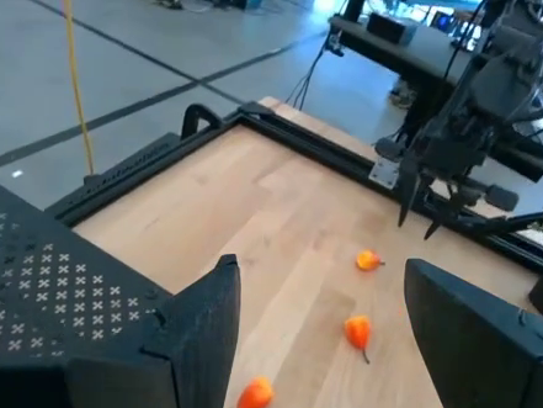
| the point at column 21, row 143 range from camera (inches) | 75.9 |
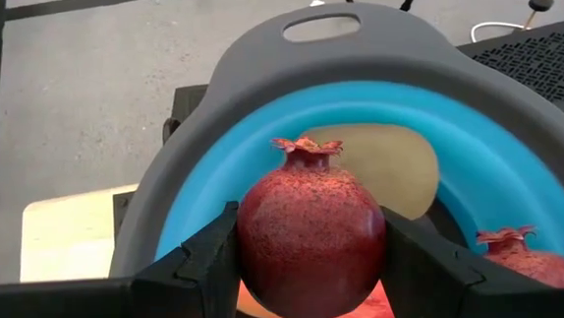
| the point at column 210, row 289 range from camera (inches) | 2.5 |
